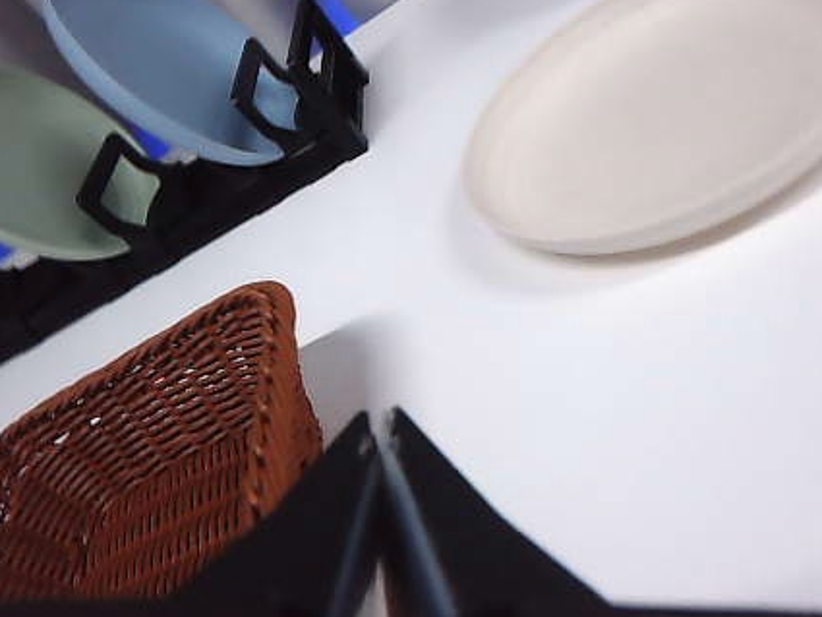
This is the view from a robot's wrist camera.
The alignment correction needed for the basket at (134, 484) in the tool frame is 124 mm to the left and 190 mm down.
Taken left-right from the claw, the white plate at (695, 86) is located 149 mm to the right.
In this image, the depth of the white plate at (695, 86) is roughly 411 mm.
